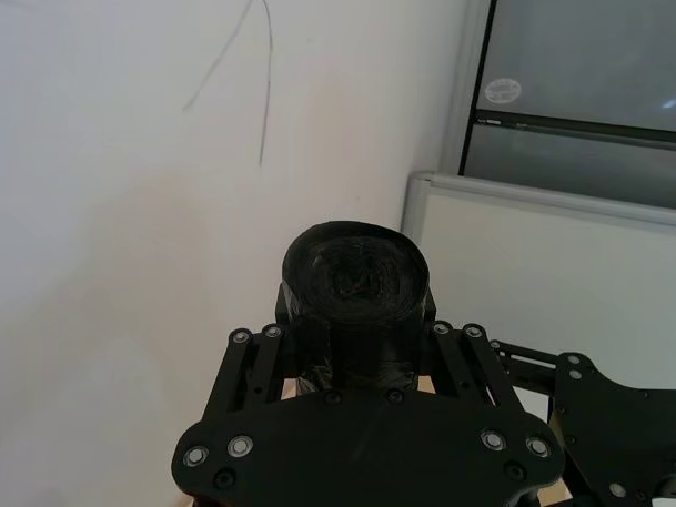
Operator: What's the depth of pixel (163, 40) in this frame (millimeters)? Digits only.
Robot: 199
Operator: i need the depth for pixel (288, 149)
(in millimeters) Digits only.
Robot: 333
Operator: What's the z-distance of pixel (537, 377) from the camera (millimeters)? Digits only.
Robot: 217
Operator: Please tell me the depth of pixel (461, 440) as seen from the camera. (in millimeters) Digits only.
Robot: 107
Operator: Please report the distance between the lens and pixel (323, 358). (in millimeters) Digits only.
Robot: 144
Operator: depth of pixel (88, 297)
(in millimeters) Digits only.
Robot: 208
